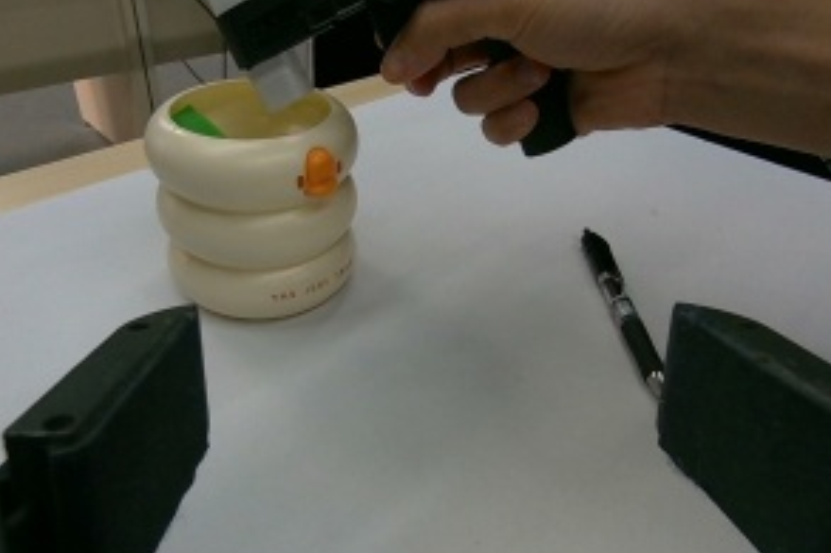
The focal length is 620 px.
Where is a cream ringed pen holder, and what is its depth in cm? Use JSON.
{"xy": [251, 163], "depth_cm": 26.5}
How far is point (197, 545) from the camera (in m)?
0.224
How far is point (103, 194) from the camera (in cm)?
42.4
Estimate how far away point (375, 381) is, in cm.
29.6
